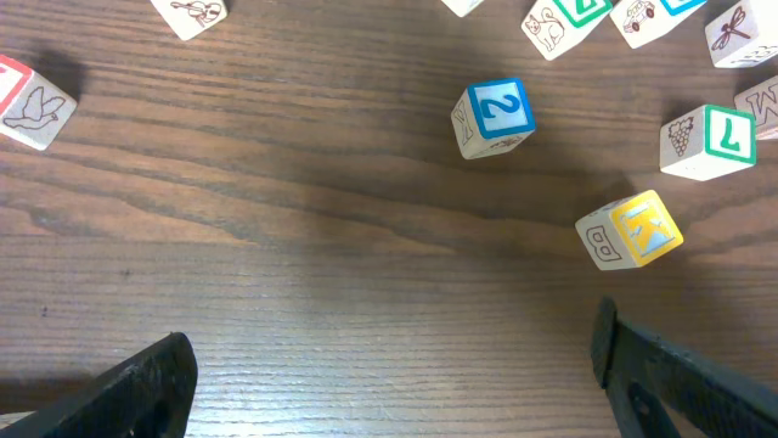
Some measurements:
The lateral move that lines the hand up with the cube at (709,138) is 171 millimeters to the right.
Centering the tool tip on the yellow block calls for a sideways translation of 128 millimeters to the right.
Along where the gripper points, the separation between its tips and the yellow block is 99 millimeters.
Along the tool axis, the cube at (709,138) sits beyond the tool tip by 135 millimeters.
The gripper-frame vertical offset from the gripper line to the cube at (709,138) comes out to 23 millimeters up.
